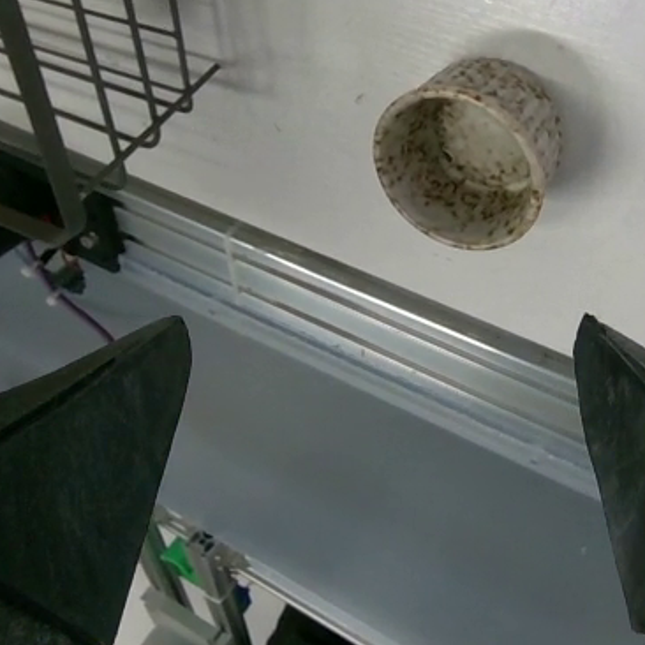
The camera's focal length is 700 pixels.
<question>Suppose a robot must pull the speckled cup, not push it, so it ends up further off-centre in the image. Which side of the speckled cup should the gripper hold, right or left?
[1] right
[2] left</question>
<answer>1</answer>
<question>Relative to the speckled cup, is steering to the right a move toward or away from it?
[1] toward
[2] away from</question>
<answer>1</answer>
